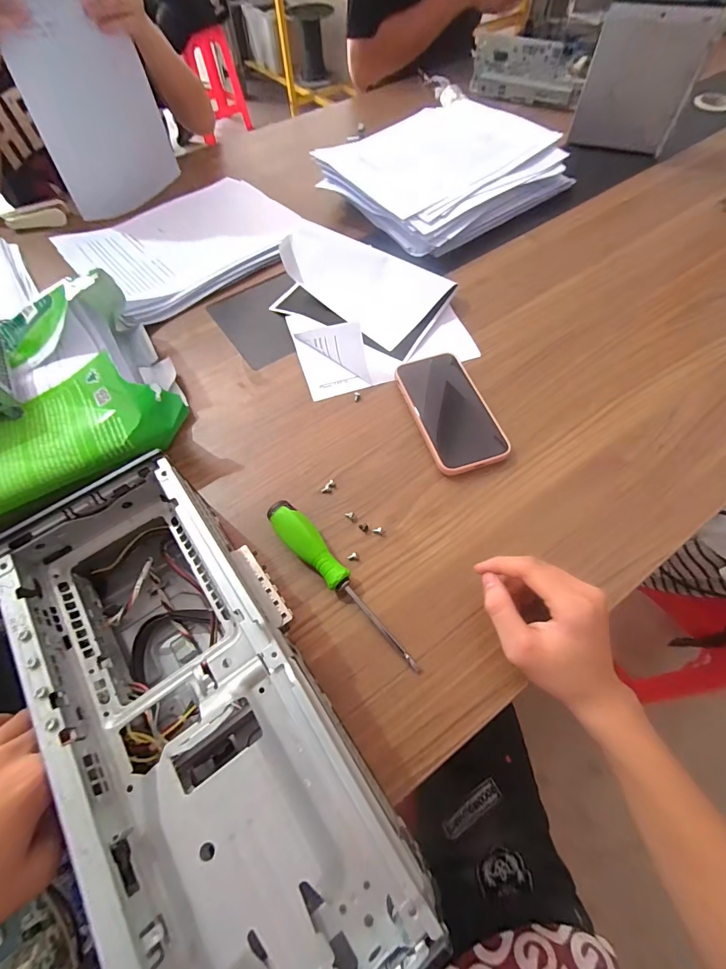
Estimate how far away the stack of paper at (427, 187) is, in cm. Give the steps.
Opposite edges: (359, 211), (561, 133)
Actual size across the view ≈ 35.3 cm
Size in the image = sqrt((561 - 359)^2 + (211 - 133)^2) = 217 px
Focal length ≈ 400 px
Depth = focal length * actual size / size in the image = 400 * 35.3 / 217 = 65.1 cm
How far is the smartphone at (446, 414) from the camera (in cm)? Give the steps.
Opposite edges: (424, 359), (479, 468)
Actual size across the view ≈ 13.4 cm
Size in the image = sqrt((479 - 424)^2 + (468 - 359)^2) = 122 px
Depth = focal length * actual size / size in the image = 400 * 13.4 / 122 = 43.9 cm
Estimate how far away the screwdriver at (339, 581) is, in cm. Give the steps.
Opposite edges: (267, 514), (419, 668)
Actual size across the view ≈ 18.7 cm
Size in the image = sqrt((419 - 267)^2 + (668 - 514)^2) = 216 px
Depth = focal length * actual size / size in the image = 400 * 18.7 / 216 = 34.6 cm
